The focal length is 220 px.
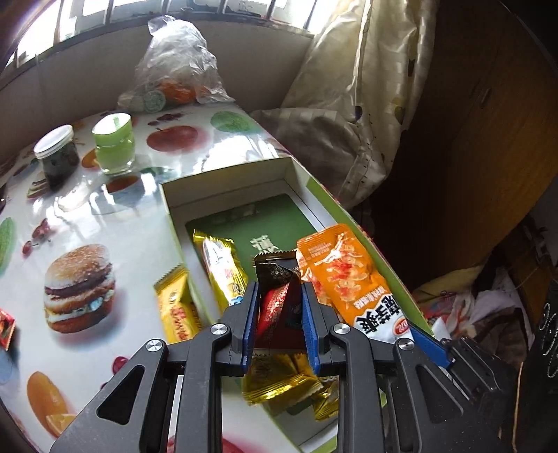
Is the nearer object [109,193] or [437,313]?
[109,193]

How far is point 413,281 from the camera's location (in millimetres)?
814

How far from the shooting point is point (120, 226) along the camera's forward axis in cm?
17.0

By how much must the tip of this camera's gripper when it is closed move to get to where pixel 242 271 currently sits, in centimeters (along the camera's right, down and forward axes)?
(-2.3, -1.0, 1.1)

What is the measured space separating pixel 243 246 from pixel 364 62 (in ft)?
1.756

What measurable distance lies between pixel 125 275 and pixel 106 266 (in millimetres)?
23

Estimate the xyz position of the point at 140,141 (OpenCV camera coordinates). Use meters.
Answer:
(-0.208, -0.141, 0.254)

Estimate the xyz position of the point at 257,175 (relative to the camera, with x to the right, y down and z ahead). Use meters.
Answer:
(-0.021, -0.064, 0.226)

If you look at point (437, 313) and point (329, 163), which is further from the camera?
point (437, 313)

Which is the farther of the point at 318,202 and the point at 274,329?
the point at 318,202

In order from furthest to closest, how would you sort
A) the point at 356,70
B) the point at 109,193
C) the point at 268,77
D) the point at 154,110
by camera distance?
1. the point at 268,77
2. the point at 356,70
3. the point at 154,110
4. the point at 109,193

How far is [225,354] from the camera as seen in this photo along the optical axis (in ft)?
0.225

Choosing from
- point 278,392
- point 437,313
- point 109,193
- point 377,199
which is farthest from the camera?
point 377,199

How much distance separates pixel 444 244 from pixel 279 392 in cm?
87.2

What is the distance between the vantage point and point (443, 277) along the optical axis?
0.654 metres

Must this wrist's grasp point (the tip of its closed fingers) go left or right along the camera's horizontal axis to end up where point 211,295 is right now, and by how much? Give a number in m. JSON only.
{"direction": "left", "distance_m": 0.050}

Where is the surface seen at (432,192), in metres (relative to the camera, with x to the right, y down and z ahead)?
(0.598, -0.160, 0.661)

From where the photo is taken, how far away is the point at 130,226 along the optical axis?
0.568 ft

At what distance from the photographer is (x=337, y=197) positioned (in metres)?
0.533

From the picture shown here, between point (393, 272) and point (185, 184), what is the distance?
0.663ft

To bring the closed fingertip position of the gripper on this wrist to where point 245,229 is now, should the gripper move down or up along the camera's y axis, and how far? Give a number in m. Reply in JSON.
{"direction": "up", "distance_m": 0.039}

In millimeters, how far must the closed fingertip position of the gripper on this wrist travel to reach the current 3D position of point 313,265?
41

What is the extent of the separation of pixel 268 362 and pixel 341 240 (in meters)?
0.111

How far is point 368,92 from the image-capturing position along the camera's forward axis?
1.367 feet

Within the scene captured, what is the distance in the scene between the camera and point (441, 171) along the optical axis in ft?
1.965

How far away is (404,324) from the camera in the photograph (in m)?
0.127

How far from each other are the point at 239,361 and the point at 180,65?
0.422 meters
